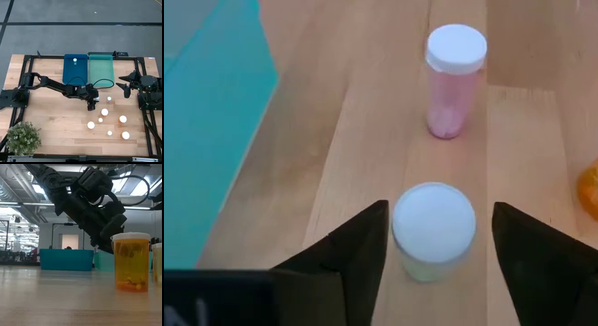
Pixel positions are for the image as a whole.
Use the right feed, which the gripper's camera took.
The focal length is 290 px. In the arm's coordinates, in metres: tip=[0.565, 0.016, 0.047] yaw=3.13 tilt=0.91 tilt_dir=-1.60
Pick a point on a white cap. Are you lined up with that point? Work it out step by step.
White cap: at (435, 230)
Spot straight below the gripper: (442, 217)
Offset right in the picture: about -0.004 m
Offset up in the picture: about -0.011 m
Picture right, in the arm's axes = (cos(yaw), sin(yaw)) = (cos(3.13), sin(3.13)) = (-1.000, 0.012)
Picture up, in the arm's axes = (-sin(yaw), cos(yaw)) = (-0.012, -1.000)
Move = offset right * picture right + offset up * picture up = -0.004 * (-1.000, 0.012) + (-0.011) * (-0.012, -1.000) = (0.004, 0.011) m
Goal = tip + move = (0.565, 0.016) + (0.004, 0.011) = (0.569, 0.027) m
Length of the move = sqrt(0.004^2 + 0.011^2) = 0.012 m
Lined up (within 0.02 m)? 0.012 < 0.02, so yes
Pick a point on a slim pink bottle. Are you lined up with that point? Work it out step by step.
Slim pink bottle: at (453, 80)
Spot straight below the gripper: (442, 217)
Offset right in the picture: about 0.007 m
Offset up in the picture: about 0.064 m
Picture right, in the arm's axes = (cos(yaw), sin(yaw)) = (cos(3.13), sin(3.13)) = (-1.000, 0.012)
Picture up, in the arm's axes = (-sin(yaw), cos(yaw)) = (-0.012, -1.000)
Move = offset right * picture right + offset up * picture up = 0.007 * (-1.000, 0.012) + 0.064 * (-0.012, -1.000) = (-0.008, -0.064) m
Goal = tip + move = (0.565, 0.016) + (-0.008, -0.064) = (0.557, -0.048) m
Length of the move = sqrt((-0.008)^2 + (-0.064)^2) = 0.064 m
Lined up (within 0.02 m)? 0.064 >= 0.02, so no
